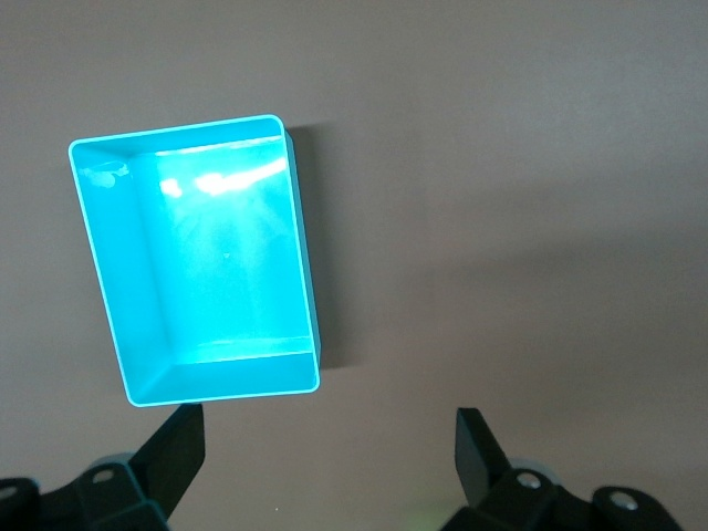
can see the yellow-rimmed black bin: N
the point at (441, 128) z distance from camera: 54.4 cm
closer to camera (the point at (488, 491) vs the point at (502, 392)): The point at (488, 491)
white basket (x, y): Not found
